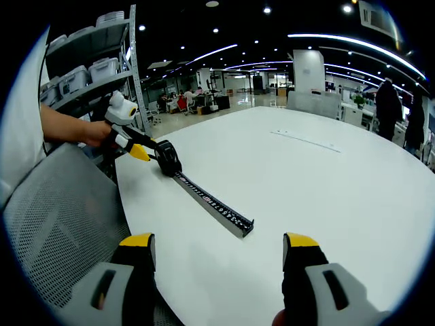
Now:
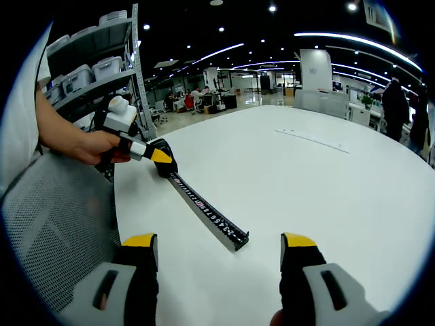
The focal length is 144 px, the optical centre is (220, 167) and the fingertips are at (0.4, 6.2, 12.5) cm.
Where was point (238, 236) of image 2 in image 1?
[244, 224]
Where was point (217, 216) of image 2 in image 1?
[224, 209]
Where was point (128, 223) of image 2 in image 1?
[138, 220]
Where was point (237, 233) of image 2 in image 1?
[243, 222]
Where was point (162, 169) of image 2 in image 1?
[166, 169]
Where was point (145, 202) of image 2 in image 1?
[153, 200]
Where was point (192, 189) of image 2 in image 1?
[198, 186]
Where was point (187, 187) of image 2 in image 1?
[193, 185]
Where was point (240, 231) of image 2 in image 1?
[246, 219]
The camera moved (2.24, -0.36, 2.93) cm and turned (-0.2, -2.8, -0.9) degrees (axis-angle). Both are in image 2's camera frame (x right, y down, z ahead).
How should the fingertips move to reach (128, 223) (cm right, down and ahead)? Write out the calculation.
Same point in image 1: (138, 220)
Lens distortion: too large to triangulate
Depth by eye ≈ 22.2 cm
Right of the camera ≈ -17.8 cm
Down from the camera ≈ 10.7 cm
Offset = (right, down, depth) - fingertips = (-17.8, 10.7, 22.2) - (0.4, 6.2, 12.5) = (-18.2, 4.5, 9.7) cm
If I closed now, would that point be between the fingertips? no
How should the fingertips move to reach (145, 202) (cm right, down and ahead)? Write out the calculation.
Same point in image 1: (153, 200)
Lens distortion: too large to triangulate
Depth by eye ≈ 27.0 cm
Right of the camera ≈ -15.7 cm
Down from the camera ≈ 7.4 cm
Offset = (right, down, depth) - fingertips = (-15.7, 7.4, 27.0) - (0.4, 6.2, 12.5) = (-16.1, 1.2, 14.5) cm
If I closed now, would that point be between the fingertips? no
